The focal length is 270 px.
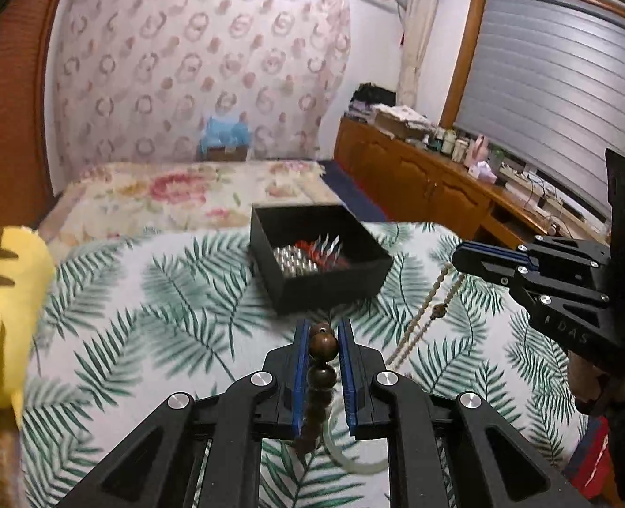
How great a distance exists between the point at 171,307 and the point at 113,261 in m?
0.117

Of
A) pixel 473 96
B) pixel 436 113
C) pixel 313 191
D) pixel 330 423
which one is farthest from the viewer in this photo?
pixel 436 113

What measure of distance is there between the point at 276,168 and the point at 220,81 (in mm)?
983

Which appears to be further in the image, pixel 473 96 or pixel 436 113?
pixel 436 113

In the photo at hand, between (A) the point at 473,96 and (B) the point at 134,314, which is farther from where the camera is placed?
(A) the point at 473,96

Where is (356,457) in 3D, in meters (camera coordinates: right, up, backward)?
(0.032, -0.156, -0.164)

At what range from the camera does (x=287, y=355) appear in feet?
0.311

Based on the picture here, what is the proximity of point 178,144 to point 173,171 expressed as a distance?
0.809m

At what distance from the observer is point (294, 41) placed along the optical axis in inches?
62.60

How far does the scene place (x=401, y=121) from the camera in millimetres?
1557

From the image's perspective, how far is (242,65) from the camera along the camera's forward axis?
5.222 ft

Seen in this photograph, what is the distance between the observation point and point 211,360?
0.212 meters

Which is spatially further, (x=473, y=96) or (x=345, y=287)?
(x=473, y=96)

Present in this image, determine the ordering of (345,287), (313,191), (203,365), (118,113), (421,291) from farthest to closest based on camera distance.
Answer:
(118,113) → (313,191) → (421,291) → (345,287) → (203,365)

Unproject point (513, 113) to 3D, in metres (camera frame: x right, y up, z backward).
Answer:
(1.313, 0.947, -1.247)

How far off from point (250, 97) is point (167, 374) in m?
2.076

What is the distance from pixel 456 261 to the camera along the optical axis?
0.162 meters

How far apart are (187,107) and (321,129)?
1.129 meters

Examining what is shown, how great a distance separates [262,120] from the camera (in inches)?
75.68

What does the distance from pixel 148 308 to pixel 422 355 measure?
29.0cm

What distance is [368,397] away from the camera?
73 mm

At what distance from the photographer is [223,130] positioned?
1798 millimetres

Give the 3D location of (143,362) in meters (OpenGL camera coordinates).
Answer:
(-0.150, -0.094, -0.192)
